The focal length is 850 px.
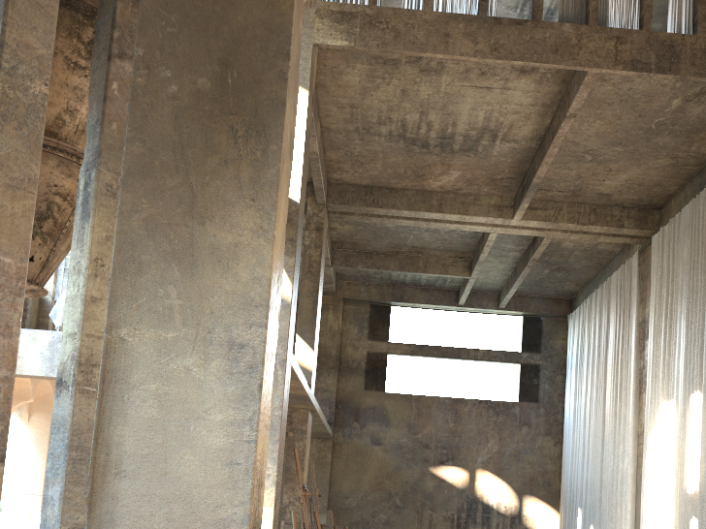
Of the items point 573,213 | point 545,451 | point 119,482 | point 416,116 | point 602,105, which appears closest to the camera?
point 119,482

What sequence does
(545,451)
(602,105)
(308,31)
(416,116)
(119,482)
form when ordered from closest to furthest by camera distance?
(119,482) → (308,31) → (602,105) → (416,116) → (545,451)

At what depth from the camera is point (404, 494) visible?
92.9 ft

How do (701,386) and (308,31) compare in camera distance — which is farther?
(701,386)

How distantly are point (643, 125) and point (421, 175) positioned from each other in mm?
5347

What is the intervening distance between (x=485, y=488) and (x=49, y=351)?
18730 mm

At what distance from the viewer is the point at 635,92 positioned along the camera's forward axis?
51.5 ft

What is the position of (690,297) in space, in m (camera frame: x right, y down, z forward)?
(7.06, 0.67, 17.58)

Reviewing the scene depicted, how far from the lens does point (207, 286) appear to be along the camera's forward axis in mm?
5977

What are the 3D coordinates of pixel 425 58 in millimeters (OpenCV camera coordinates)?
(1256, -3457, 15355)

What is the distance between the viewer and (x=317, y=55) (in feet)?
51.3

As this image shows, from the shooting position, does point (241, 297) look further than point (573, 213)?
No

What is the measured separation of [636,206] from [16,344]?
712 inches

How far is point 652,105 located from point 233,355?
41.1 feet

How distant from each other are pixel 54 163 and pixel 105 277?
6.09 ft

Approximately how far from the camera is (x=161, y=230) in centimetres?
609

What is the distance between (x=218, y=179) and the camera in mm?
6182

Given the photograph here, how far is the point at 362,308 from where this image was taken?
30.1 m

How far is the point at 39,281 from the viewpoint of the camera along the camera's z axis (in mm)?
8851

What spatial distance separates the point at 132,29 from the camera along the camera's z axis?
309 inches

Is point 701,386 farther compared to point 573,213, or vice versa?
point 573,213

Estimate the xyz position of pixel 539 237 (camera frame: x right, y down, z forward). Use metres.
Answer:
(4.97, -0.70, 22.91)

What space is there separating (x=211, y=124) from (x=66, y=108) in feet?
9.23
